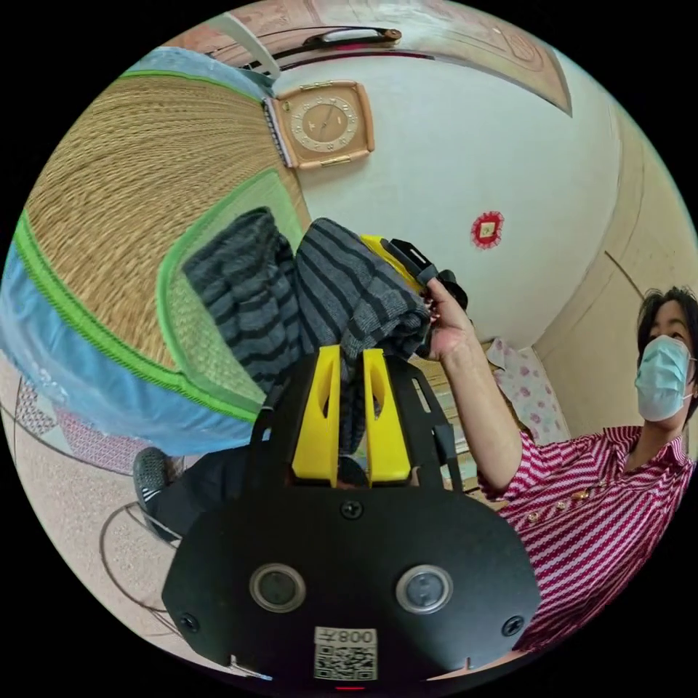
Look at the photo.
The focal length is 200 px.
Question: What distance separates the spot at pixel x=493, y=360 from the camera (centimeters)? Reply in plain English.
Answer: From the lens, the spot at pixel x=493, y=360 is about 213.6 cm away.

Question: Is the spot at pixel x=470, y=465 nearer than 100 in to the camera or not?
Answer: yes

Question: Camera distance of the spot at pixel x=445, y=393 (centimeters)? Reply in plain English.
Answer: From the lens, the spot at pixel x=445, y=393 is about 212.3 cm away.

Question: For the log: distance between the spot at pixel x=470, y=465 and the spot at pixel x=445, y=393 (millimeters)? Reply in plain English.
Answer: The estimated distance from the spot at pixel x=445, y=393 to the spot at pixel x=470, y=465 is 831 mm.

